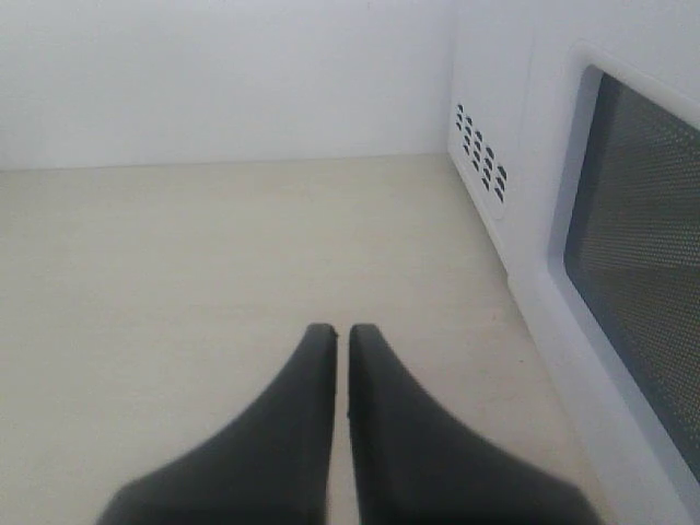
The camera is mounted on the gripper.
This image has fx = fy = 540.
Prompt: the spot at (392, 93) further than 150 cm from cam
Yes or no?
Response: No

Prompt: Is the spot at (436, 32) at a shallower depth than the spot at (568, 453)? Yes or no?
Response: No

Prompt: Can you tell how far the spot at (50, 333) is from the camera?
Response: The spot at (50, 333) is at a depth of 41.9 cm.

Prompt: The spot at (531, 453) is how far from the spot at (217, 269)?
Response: The real-world distance between the spot at (217, 269) and the spot at (531, 453) is approximately 29.6 cm.

